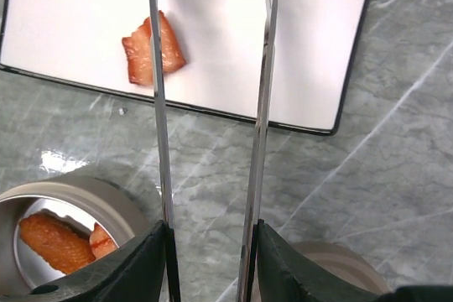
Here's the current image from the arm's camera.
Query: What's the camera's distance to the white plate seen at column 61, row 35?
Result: 20.2 centimeters.
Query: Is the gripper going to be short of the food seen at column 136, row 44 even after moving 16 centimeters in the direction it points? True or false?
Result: False.
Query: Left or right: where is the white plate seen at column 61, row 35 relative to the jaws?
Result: Left, as far as I can tell.
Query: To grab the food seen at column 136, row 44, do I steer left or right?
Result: Left.
